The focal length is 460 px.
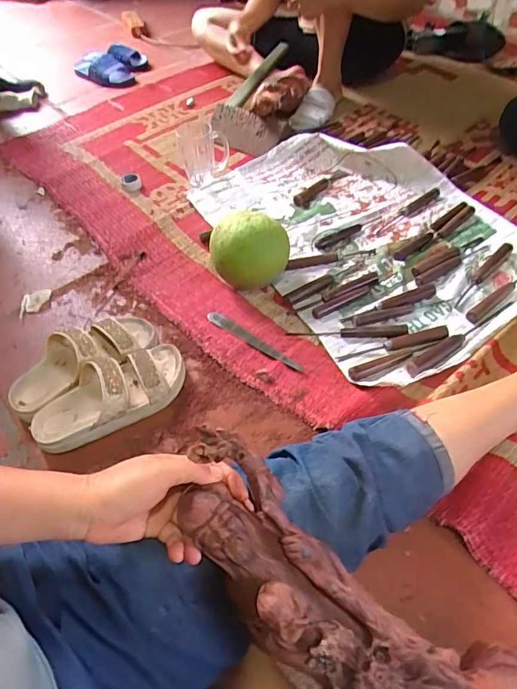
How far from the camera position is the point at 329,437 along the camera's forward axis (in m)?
0.498

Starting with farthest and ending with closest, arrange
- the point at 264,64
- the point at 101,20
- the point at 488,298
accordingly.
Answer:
the point at 101,20, the point at 264,64, the point at 488,298

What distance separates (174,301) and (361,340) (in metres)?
0.330

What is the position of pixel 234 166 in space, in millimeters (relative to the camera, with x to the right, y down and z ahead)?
(-53, -403, 1049)

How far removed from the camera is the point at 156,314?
31.21 inches

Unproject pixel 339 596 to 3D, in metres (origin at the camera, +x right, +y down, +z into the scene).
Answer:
(0.062, 0.192, 0.354)

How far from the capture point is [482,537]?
21.20 inches

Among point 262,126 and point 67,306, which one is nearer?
point 67,306

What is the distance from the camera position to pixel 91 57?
1.362 m

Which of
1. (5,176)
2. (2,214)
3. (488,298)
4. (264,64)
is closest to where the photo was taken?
(488,298)

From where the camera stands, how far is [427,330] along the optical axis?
0.742 meters

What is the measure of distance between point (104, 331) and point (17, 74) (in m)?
1.367

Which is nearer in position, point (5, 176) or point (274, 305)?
point (274, 305)

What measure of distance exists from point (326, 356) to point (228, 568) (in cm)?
41.5

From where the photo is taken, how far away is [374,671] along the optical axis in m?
0.339

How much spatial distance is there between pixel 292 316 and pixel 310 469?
36.2cm

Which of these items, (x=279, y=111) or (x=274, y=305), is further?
(x=279, y=111)

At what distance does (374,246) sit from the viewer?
884mm

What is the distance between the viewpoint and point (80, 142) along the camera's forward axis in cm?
124.0

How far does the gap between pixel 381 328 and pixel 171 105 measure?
90.4 centimetres

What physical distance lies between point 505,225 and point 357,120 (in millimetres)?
498

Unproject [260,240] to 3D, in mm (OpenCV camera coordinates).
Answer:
(3, -163, 726)

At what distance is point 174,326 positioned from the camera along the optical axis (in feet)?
2.560
